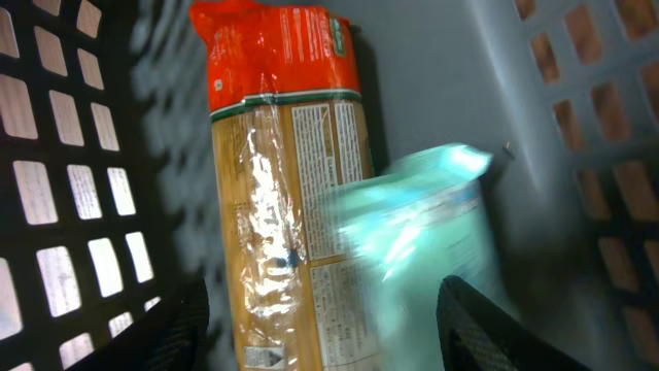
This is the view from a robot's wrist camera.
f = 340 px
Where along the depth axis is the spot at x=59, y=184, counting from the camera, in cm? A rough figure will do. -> 14
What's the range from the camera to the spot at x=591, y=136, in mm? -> 159
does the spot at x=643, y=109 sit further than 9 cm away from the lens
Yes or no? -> Yes.
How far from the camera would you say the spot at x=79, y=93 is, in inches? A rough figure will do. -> 7
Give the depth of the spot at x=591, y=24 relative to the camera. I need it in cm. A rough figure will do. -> 14
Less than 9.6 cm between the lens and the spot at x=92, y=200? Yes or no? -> No.
